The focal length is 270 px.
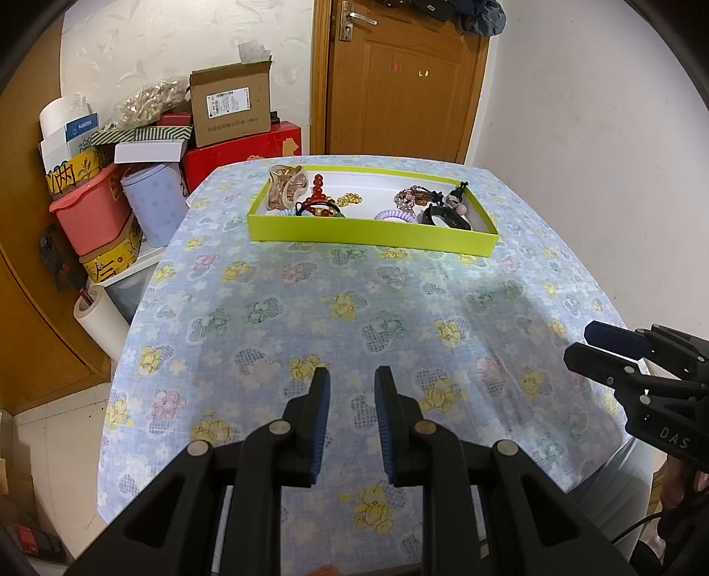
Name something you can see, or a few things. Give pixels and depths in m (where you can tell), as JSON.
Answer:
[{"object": "lilac coil tie", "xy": [396, 214]}, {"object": "wooden door", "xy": [399, 84], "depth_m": 0.853}, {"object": "table", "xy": [310, 319], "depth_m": 0.216}, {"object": "pink bin", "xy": [91, 213]}, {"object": "white wall", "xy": [576, 133]}, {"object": "lime-green tray", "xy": [368, 231], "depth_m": 0.270}]

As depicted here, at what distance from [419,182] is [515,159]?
1.19 metres

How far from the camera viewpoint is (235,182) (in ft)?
1.28

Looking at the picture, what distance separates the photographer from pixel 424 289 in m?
0.25

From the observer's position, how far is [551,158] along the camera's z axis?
888mm

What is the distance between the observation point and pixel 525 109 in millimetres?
880

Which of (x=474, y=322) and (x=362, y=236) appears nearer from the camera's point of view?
(x=474, y=322)

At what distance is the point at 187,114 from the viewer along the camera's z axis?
0.52 m

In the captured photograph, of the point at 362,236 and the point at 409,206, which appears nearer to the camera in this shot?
the point at 362,236

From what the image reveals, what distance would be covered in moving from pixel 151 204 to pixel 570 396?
93.9cm

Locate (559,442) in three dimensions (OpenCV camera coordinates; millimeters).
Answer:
(165, 110, 145)

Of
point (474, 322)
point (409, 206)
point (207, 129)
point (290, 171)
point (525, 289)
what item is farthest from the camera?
point (207, 129)

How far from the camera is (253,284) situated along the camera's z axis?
237 mm

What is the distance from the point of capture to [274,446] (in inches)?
2.67

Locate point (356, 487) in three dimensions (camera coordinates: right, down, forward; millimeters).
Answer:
(4, 108, 134)

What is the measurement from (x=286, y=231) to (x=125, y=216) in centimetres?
74.8

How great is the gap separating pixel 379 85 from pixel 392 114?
0.518 ft

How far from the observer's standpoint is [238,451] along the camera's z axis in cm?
7.0
